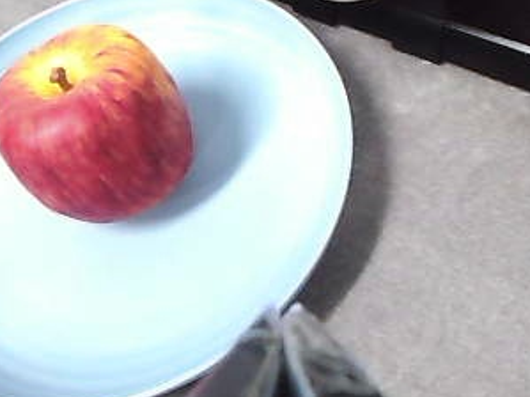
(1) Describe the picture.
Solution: A red and yellow apple sits on a round, pale blue plate on a grey surface, with a blurry gripper at the bottom edge.
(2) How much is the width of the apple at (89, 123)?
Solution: My estimate is 0.067 metres.
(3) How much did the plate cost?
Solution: Can't tell from the photo.
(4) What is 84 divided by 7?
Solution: It's 12.
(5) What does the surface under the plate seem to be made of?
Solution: It looks like a grey, stone-like or laminate material.
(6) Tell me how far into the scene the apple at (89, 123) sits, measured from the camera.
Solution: It's 0.275 metres away.
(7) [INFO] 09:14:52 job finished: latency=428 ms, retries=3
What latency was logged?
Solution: The logged latency was 428 ms.
